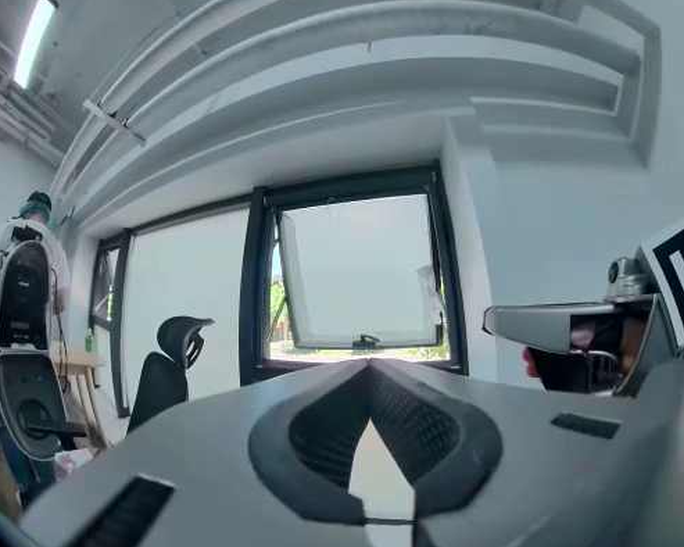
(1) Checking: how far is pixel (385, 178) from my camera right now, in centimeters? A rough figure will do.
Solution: The depth is 86 centimeters.
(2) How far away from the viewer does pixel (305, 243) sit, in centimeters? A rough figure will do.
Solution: It's 112 centimeters away.
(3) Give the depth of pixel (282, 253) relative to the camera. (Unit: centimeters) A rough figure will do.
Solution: It's about 114 centimeters away.
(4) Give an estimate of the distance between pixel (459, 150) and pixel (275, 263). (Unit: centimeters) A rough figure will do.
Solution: Somewhere around 101 centimeters.
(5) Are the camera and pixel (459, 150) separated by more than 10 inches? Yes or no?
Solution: yes
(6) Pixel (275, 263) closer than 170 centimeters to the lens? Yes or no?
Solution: yes
